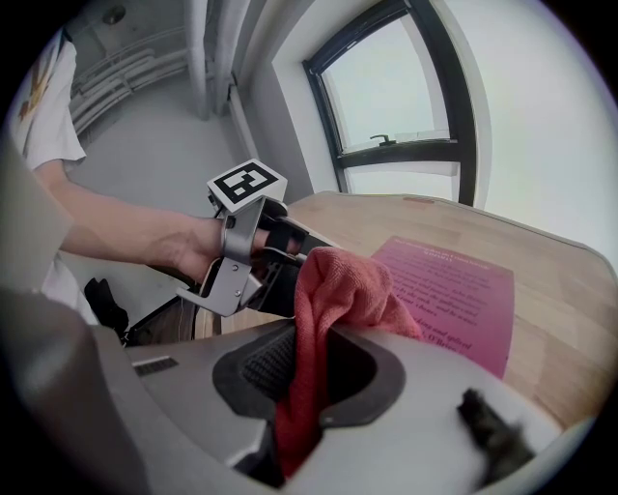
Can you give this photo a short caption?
Gripping a red cloth by a window
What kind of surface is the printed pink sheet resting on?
A light wooden tabletop
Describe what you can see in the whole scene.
A red cloth is held between dark gripper jaws, while a person's arm reaches in with a metal device that has a black-and-white marker on top. Behind it, a pink sheet with printed text lies on a light wooden table. A dark-framed window and pale walls with pipes are in the background.
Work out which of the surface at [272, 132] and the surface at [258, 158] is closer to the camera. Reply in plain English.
The surface at [272, 132], by the look of it.
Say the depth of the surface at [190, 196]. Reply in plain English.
Its depth is about 1.448 m.
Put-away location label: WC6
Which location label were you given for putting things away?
The put-away location label is WC6.
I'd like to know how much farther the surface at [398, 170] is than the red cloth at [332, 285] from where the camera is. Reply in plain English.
It's 0.685 m farther away.
